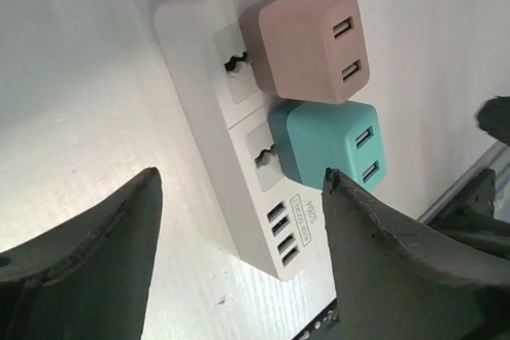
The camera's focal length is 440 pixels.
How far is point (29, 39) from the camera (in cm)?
16.5
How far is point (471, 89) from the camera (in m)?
0.438
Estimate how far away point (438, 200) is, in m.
0.427
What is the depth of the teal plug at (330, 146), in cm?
20.3
